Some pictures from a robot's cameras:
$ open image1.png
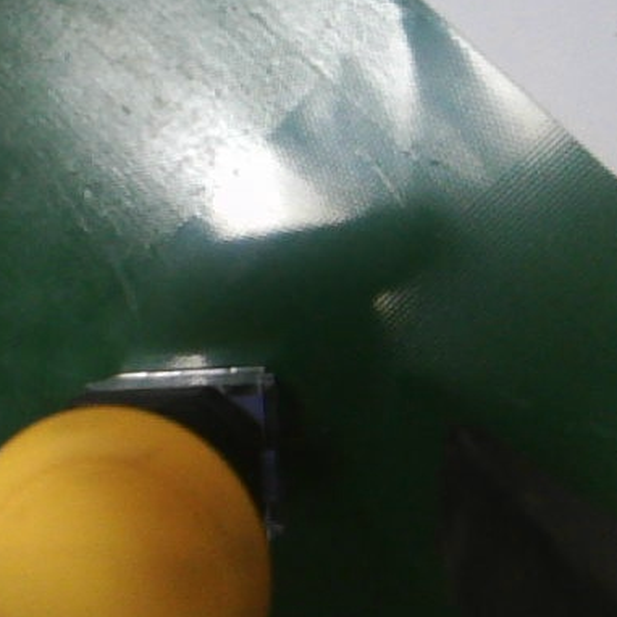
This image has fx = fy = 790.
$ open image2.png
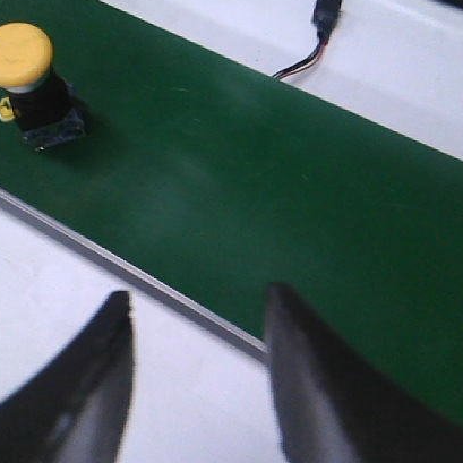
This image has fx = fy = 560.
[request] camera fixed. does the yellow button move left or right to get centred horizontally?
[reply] Right.
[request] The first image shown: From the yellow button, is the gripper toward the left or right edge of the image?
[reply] Right.
